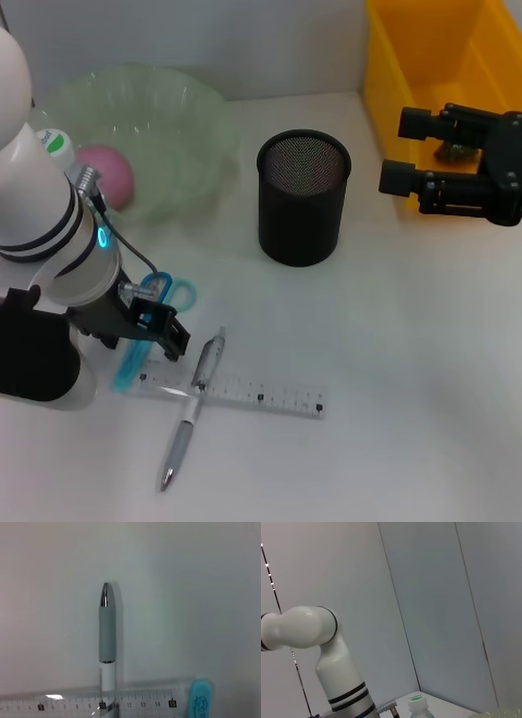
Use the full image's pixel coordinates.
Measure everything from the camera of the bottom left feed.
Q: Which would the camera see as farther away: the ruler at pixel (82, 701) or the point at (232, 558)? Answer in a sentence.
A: Between the point at (232, 558) and the ruler at pixel (82, 701), the one that lies farther from the camera is the ruler at pixel (82, 701).
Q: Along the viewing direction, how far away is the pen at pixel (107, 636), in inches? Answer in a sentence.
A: In camera coordinates, the pen at pixel (107, 636) has a depth of 6.8 inches.
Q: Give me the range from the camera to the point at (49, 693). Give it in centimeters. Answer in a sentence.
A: Measured from the camera, the point at (49, 693) is 19.3 centimeters away.
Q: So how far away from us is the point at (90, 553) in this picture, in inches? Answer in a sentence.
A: The point at (90, 553) has a depth from the camera of 6.8 inches.
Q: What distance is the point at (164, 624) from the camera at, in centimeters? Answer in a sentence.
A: From where the picture was taken, the point at (164, 624) is about 17.6 centimeters away.
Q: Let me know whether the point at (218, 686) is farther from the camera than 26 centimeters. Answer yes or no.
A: No.
